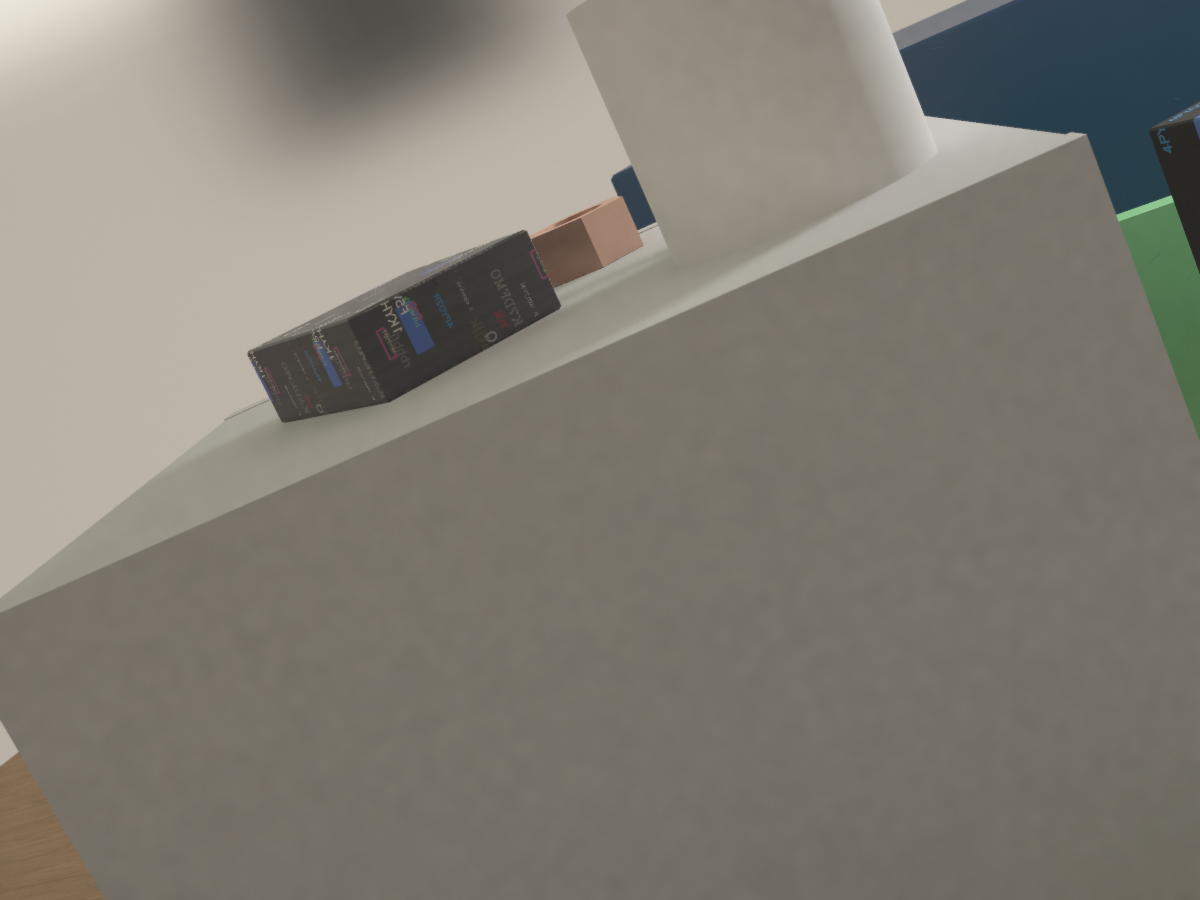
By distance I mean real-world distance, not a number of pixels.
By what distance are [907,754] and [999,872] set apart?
4.3 centimetres

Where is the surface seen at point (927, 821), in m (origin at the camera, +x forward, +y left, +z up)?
(0.395, -0.088, -0.100)

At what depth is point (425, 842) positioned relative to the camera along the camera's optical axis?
0.402 meters

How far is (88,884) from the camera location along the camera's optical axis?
3.491 meters

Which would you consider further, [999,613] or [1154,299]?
[1154,299]

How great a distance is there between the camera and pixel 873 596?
380 mm

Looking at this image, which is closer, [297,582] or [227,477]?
[297,582]

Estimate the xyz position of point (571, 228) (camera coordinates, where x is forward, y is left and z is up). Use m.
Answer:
(0.548, 0.011, 0.083)

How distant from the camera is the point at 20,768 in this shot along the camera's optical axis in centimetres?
480.4

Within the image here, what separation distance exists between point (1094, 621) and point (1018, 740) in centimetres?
3.8

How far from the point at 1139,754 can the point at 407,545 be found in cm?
20.1

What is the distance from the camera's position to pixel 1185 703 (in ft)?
1.259

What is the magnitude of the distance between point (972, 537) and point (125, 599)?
22.2 centimetres

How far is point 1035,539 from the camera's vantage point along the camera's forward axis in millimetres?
374

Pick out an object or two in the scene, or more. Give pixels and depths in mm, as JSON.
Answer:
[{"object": "nut", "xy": [586, 241], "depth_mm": 548}]

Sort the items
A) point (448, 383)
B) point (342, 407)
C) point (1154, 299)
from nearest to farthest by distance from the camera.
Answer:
point (448, 383)
point (342, 407)
point (1154, 299)

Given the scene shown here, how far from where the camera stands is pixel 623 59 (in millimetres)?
423

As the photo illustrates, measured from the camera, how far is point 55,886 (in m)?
3.579
